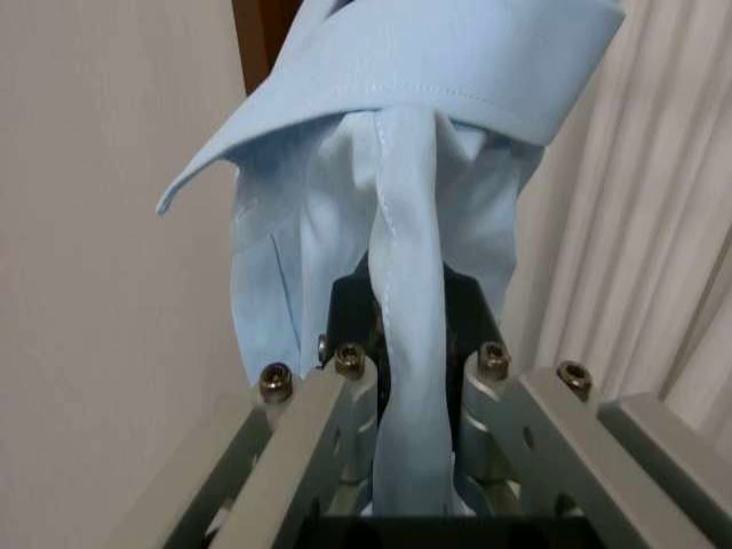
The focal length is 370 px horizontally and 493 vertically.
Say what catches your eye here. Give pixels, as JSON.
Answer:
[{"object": "shirt", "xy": [400, 229]}, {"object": "brown hanger pole", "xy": [261, 33]}]

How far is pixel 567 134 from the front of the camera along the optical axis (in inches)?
19.28
